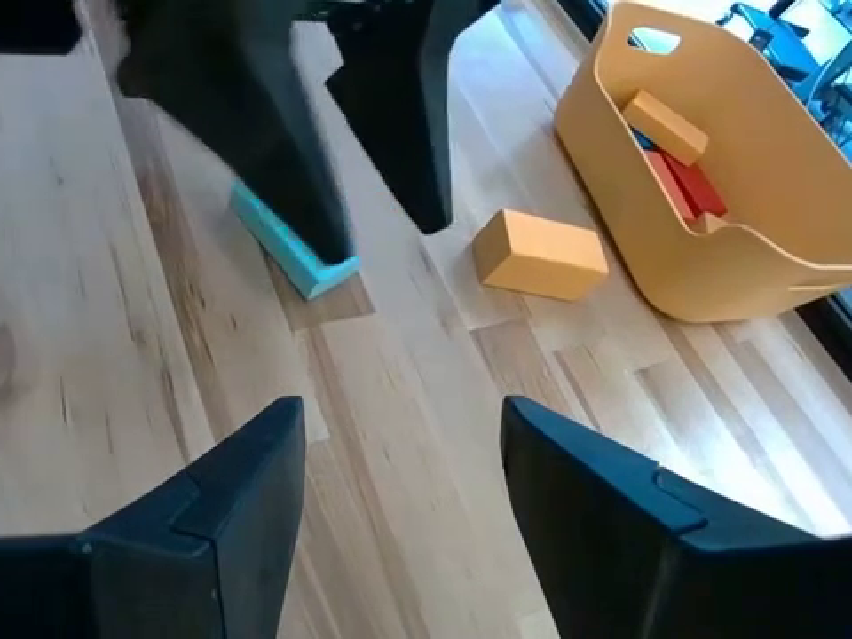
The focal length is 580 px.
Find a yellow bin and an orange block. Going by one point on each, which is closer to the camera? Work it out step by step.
Yellow bin: at (771, 212), depth ≈ 38.1 cm
Orange block: at (540, 252), depth ≈ 28.4 cm
Depths: 28.4 < 38.1
Closer: orange block
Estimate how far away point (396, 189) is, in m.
0.199
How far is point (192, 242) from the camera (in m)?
0.249
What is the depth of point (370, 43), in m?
0.195
